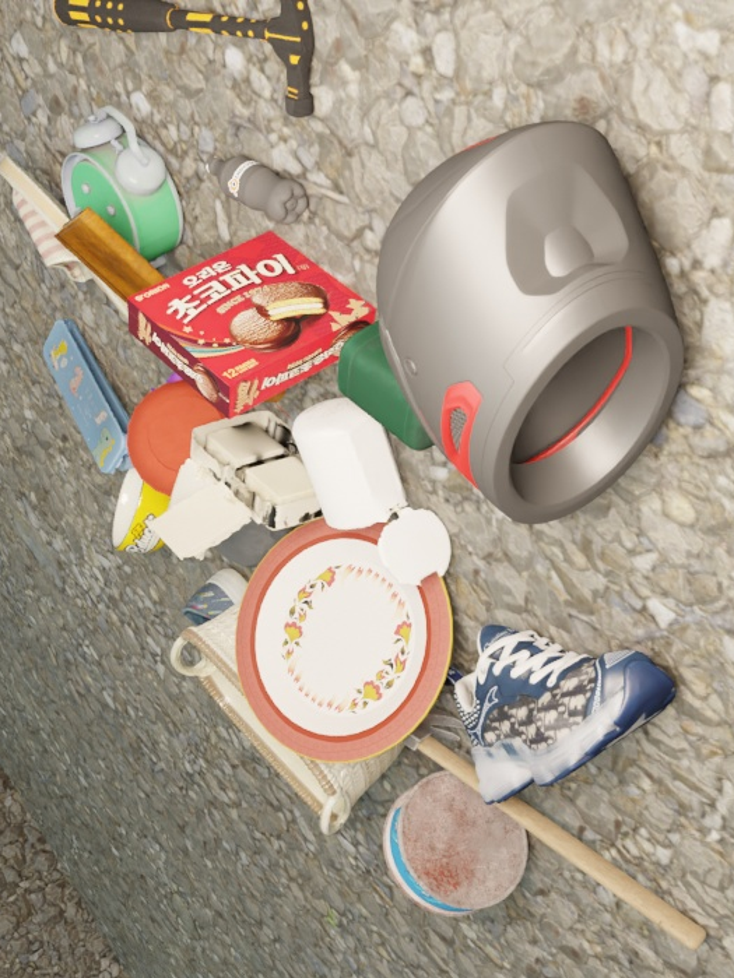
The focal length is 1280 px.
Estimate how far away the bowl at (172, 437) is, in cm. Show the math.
Edges: (196, 390), (137, 473)
Actual span parallel to the image plane ~ 10.1 cm
Span in pixels = sqrt((196 - 137)**2 + (473 - 390)**2) = 102 px
Distance from the camera = focal length * actual span / span in pixels = 1280 * 10.1 / 102 = 126.7 cm
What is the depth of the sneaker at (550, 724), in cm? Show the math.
Edges: (453, 693), (676, 693)
Actual span parallel to the image plane ~ 18.0 cm
Span in pixels = 676 - 453 = 223 px
Distance from the camera = focal length * actual span / span in pixels = 1280 * 18.0 / 223 = 103.3 cm
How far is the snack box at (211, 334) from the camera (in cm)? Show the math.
Edges: (129, 328), (373, 306)
Actual span parallel to the image plane ~ 20.1 cm
Span in pixels = sqrt((373 - 129)**2 + (328 - 306)**2) = 245 px
Distance from the camera = focal length * actual span / span in pixels = 1280 * 20.1 / 245 = 105.0 cm
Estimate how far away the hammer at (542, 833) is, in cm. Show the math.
Edges: (414, 735), (703, 943)
Actual span parallel to the image plane ~ 31.6 cm
Span in pixels = sqrt((703 - 414)**2 + (943 - 735)**2) = 356 px
Distance from the camera = focal length * actual span / span in pixels = 1280 * 31.6 / 356 = 113.6 cm
